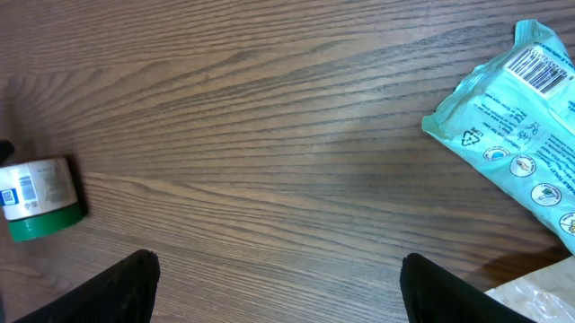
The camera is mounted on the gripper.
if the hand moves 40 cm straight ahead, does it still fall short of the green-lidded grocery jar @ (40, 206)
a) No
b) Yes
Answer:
a)
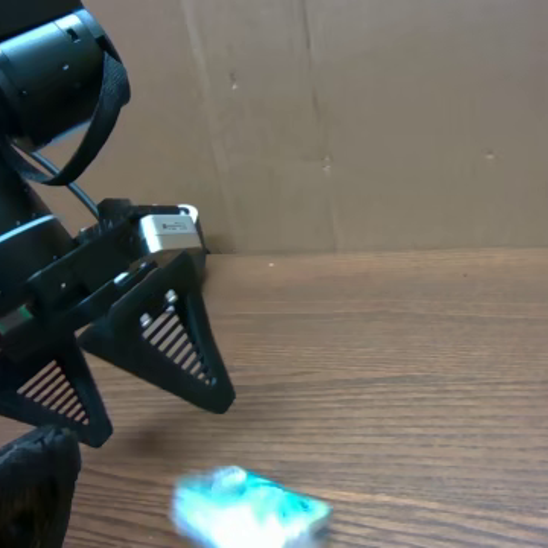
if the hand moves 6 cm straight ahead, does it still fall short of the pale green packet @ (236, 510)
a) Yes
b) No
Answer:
a)
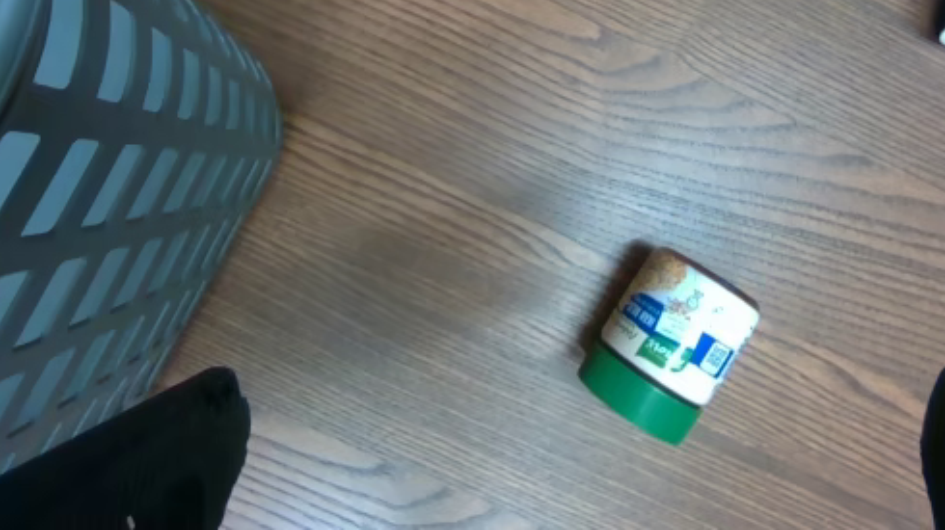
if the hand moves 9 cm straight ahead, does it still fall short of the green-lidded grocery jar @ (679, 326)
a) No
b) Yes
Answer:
b)
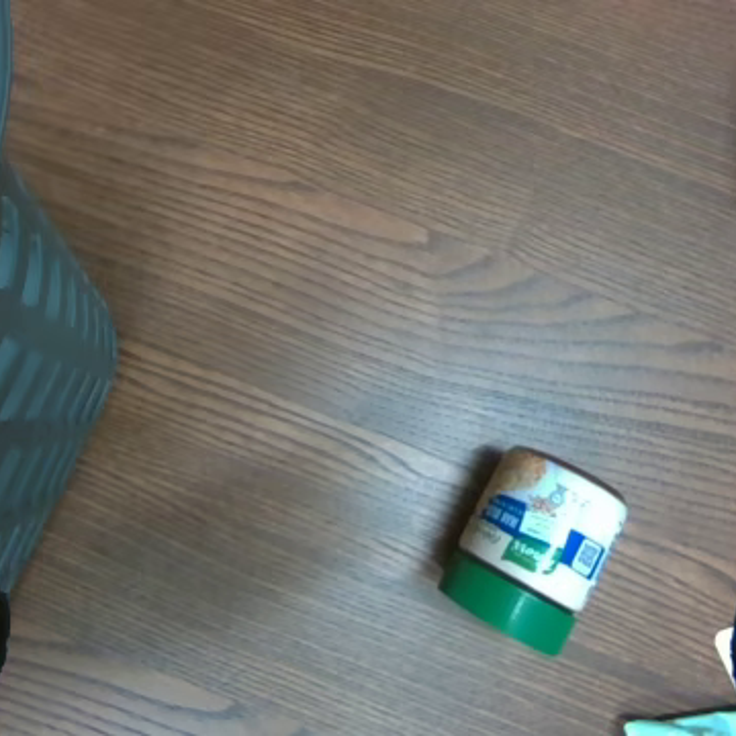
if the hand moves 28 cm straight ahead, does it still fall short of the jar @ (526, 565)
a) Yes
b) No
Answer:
b)
